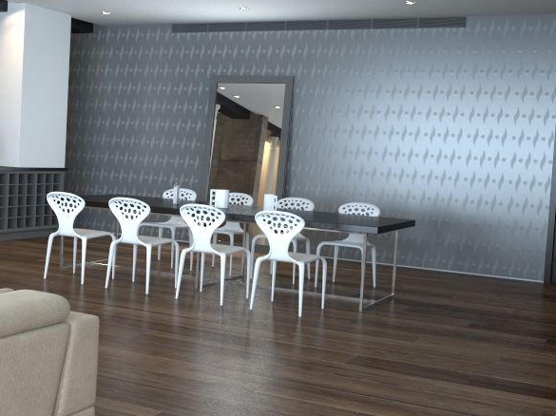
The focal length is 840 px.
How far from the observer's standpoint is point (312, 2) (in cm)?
946

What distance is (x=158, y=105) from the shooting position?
11.7m

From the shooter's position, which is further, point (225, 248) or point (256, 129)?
point (256, 129)

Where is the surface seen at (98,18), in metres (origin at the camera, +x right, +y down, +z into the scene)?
(-2.45, -2.59, 11.33)

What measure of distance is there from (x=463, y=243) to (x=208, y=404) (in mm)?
6346

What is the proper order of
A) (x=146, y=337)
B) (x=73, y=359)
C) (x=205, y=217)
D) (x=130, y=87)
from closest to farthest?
(x=73, y=359)
(x=146, y=337)
(x=205, y=217)
(x=130, y=87)

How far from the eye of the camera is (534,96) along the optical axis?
9.69m

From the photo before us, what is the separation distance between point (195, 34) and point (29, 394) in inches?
350

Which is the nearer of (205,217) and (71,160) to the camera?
(205,217)

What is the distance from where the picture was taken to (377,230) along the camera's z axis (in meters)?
6.98

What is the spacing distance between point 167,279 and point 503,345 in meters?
3.35

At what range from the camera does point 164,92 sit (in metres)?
11.6

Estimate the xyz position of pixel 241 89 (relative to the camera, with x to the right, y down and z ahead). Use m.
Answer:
(-0.48, -1.56, 11.11)

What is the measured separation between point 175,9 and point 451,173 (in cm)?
390

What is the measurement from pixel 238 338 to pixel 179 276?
149 centimetres

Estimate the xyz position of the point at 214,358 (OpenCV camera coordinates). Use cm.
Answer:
(-40, 93, 522)

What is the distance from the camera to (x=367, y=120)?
413 inches

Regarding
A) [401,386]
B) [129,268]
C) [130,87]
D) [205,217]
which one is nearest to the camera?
[401,386]

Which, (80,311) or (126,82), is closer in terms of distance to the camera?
(80,311)

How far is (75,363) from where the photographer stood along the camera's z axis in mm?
3281

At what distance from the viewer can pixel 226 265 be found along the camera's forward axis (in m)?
9.48

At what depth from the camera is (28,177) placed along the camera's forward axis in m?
10.8

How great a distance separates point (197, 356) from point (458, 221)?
5.56 meters
